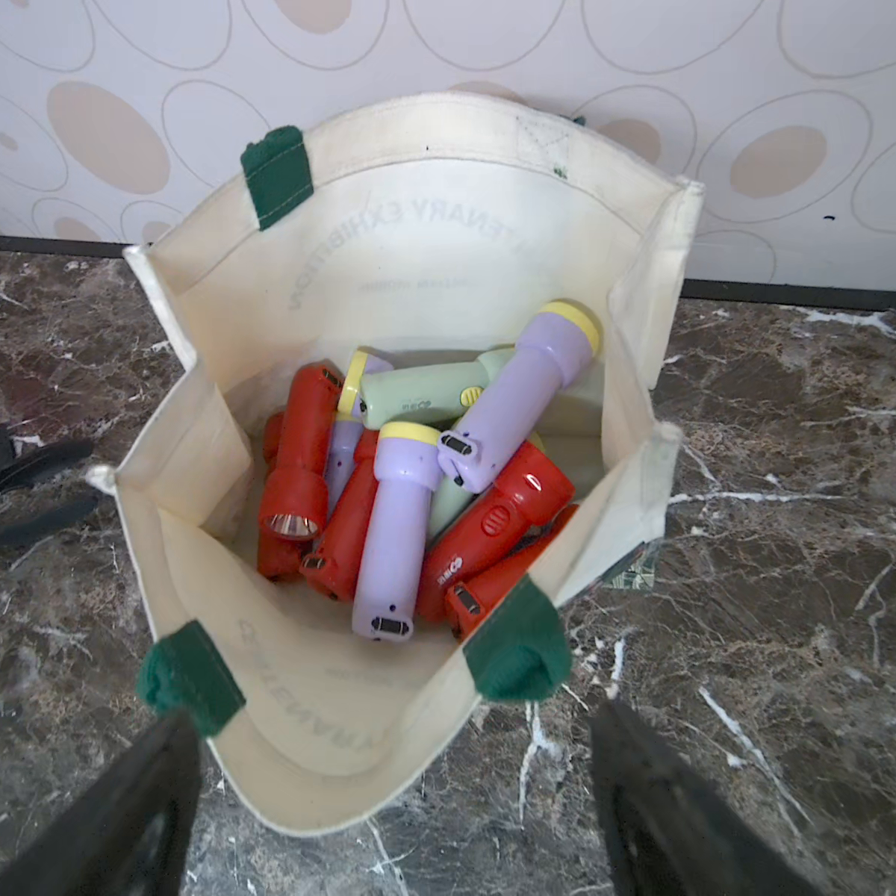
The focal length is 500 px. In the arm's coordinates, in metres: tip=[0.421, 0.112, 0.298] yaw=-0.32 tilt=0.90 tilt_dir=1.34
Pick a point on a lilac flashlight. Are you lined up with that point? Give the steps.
Lilac flashlight: at (349, 427)
Spot straight below the gripper: (426, 711)
Gap right in the picture ≈ -0.060 m
Gap up in the picture ≈ 0.168 m
Picture right, in the arm's axes = (cos(yaw), sin(yaw)) = (cos(-0.32), sin(-0.32)) = (0.949, -0.315)
Picture up, in the arm's axes = (-sin(yaw), cos(yaw)) = (0.315, 0.949)
Move = gap right × picture right + gap up × picture up = -0.060 × (0.949, -0.315) + 0.168 × (0.315, 0.949) = (-0.004, 0.178) m
New position = tip + move = (0.421, 0.112) + (-0.004, 0.178) = (0.417, 0.290) m
Distance to move = √((-0.004)² + 0.178²) = 0.178 m
Lined up (within 0.02 m)? 0.178 ≥ 0.02, so no
